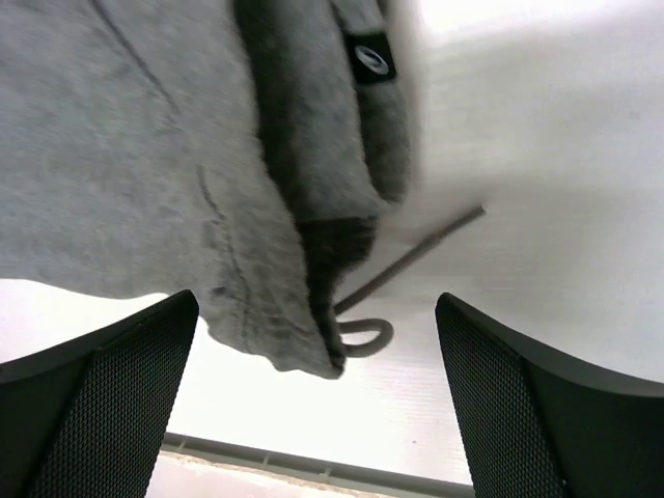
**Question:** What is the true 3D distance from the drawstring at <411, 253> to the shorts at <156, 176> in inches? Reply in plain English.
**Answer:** From the drawstring at <411, 253> to the shorts at <156, 176> it is 5.0in.

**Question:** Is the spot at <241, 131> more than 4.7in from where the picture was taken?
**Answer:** Yes.

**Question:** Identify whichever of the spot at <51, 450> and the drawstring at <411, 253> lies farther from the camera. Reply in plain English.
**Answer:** Of the spot at <51, 450> and the drawstring at <411, 253>, the more distant from the viewpoint is the drawstring at <411, 253>.

